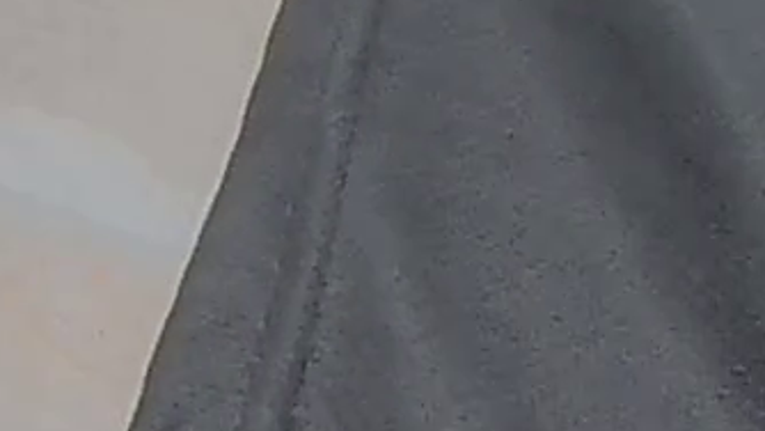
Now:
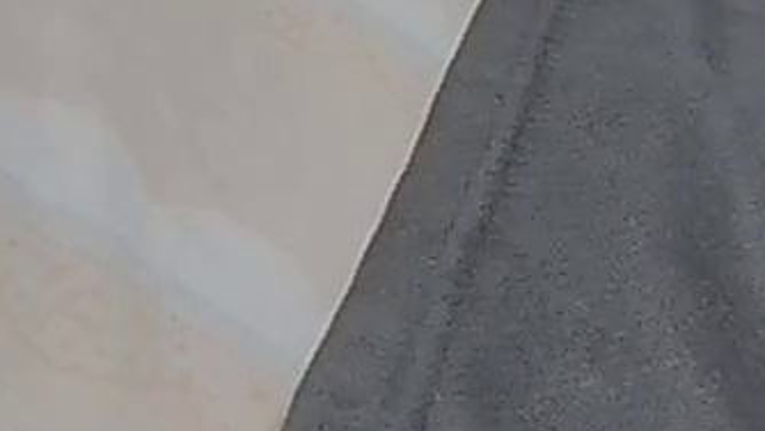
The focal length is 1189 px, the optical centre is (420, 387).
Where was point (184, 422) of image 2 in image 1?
[16, 323]
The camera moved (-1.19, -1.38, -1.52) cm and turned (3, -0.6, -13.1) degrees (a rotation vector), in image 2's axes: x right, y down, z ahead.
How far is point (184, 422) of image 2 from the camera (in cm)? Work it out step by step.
Same point in image 1: (16, 323)
Lens distortion: too large to triangulate
Estimated depth ≈ 13.9 cm
